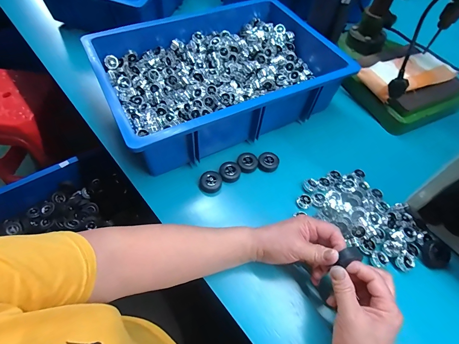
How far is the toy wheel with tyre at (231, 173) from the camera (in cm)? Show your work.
Edge pixels: (218, 172), (241, 172)
Physical span ≈ 4.0 cm
Apparent span = 241 - 218 = 23 px
Focal length ≈ 260 px
Depth = focal length * physical span / apparent span = 260 * 4.0 / 23 = 45.2 cm
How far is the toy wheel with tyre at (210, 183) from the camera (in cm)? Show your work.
Edge pixels: (198, 182), (222, 182)
Physical span ≈ 4.0 cm
Apparent span = 222 - 198 = 24 px
Depth = focal length * physical span / apparent span = 260 * 4.0 / 24 = 43.3 cm
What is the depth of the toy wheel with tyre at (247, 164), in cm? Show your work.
Edge pixels: (236, 162), (257, 162)
Physical span ≈ 3.9 cm
Apparent span = 257 - 236 = 21 px
Depth = focal length * physical span / apparent span = 260 * 3.9 / 21 = 48.3 cm
